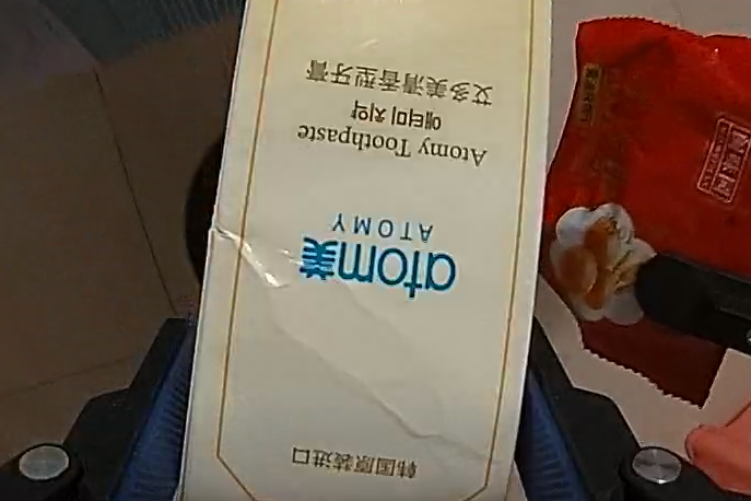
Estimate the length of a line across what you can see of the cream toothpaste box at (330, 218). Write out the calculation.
Actual size ≈ 4.8 cm
Edges: (215, 204), (537, 244)
Size in pixels = √((537 − 215)² + (244 − 204)²) = 324 px
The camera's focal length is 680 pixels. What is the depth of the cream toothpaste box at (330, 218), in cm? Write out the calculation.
Depth = focal length × actual size ÷ size in pixels = 680 × 4.8 ÷ 324 = 10.1 cm
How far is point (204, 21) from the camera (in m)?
0.287
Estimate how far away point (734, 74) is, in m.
0.142
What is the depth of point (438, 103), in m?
0.099
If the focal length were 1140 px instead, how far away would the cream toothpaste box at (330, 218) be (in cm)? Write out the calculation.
Depth = focal length × actual size ÷ size in pixels = 1140 × 4.8 ÷ 324 = 16.9 cm
